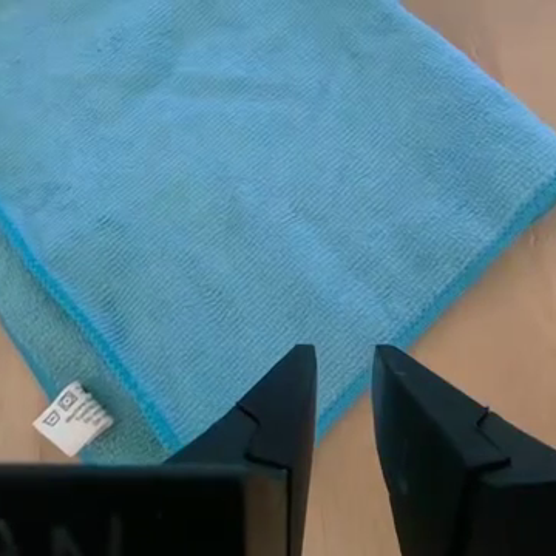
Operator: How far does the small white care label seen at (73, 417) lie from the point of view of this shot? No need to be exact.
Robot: It's roughly 181mm from the lens.
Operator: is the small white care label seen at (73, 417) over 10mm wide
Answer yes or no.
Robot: Yes
